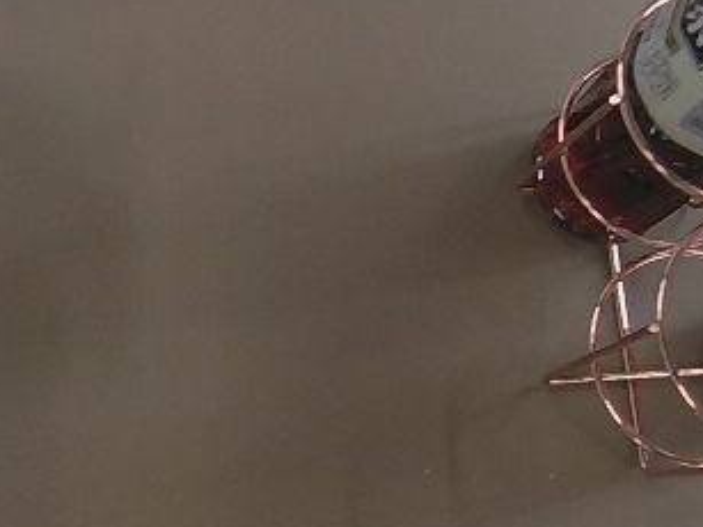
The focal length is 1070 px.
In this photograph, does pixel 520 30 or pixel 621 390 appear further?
pixel 520 30

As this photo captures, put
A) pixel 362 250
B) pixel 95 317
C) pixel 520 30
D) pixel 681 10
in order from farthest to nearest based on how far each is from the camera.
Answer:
1. pixel 520 30
2. pixel 362 250
3. pixel 95 317
4. pixel 681 10

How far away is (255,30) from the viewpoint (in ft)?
1.684

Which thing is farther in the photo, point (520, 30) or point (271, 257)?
point (520, 30)

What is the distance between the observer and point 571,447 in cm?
48.4

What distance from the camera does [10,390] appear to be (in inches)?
17.51

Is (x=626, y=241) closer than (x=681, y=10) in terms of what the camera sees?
No

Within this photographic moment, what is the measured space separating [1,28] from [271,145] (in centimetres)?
13.4

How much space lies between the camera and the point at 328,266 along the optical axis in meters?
0.487

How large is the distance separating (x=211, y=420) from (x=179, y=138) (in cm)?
13.1

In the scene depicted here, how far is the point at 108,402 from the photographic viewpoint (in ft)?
1.480

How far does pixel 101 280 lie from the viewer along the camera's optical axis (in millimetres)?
465

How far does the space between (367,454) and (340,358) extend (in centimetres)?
4.4

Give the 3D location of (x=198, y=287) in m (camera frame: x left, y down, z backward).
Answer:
(0.068, 0.011, -0.472)

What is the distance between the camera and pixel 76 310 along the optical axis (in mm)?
460

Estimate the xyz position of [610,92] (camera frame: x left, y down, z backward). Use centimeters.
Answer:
(-10.8, -7.1, -44.4)

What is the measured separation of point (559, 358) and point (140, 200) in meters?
0.206

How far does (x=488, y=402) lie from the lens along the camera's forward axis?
0.484 meters

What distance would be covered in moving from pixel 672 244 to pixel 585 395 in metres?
0.090

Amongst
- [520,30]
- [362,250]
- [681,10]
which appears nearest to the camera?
[681,10]

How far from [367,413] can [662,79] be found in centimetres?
18.8

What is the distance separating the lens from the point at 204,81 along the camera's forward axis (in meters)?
0.501

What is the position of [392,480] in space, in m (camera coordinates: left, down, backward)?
(-0.018, 0.095, -0.465)
